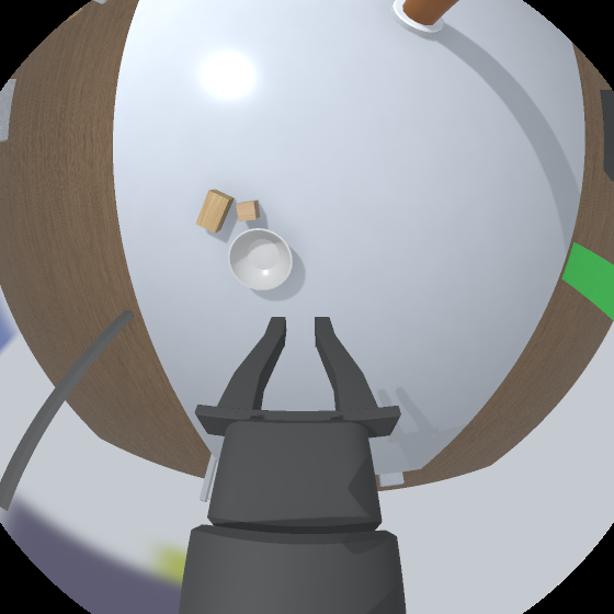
1. Of the cube @ (248, 211) and the bowl @ (260, 259), which has the smaller depth?
the cube
2. The spot at (525, 168) is how far from the camera in millimetres?
about 251 mm
3. What depth would a depth sensor at the camera report for the block @ (214, 211) in millimetres?
about 320 mm
